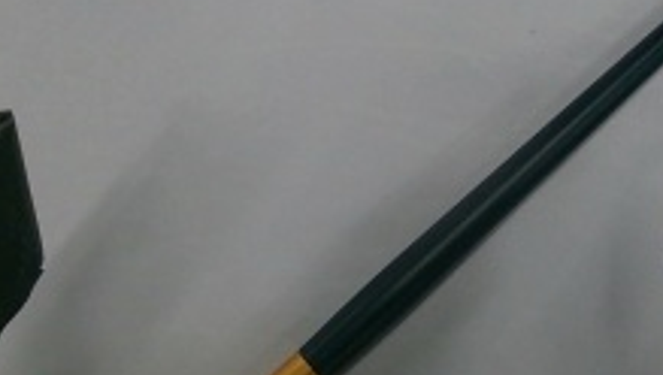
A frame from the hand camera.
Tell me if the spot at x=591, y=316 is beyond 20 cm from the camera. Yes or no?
no
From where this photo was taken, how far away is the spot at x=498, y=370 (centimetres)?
approx. 11.7 cm
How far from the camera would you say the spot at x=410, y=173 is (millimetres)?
approx. 121 mm
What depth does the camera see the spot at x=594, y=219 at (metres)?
approx. 0.122 m
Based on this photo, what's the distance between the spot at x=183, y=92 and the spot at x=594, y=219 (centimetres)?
approx. 7.9 cm
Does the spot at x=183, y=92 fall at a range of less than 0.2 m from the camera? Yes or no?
yes
